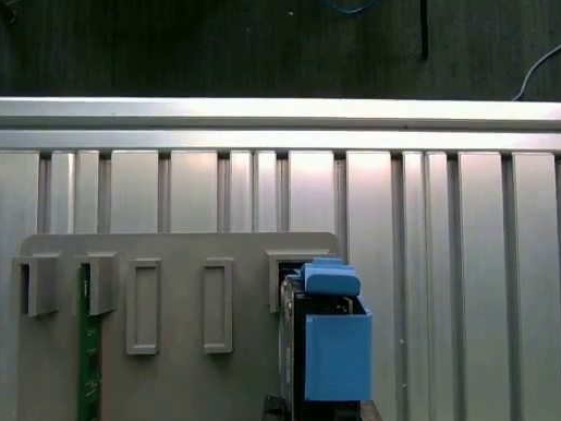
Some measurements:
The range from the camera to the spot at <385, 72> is 46 inches.
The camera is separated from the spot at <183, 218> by 11 inches.
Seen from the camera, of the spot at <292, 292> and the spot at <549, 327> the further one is the spot at <549, 327>.
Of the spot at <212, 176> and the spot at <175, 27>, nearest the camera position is the spot at <212, 176>.
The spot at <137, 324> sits 10 inches from the camera.
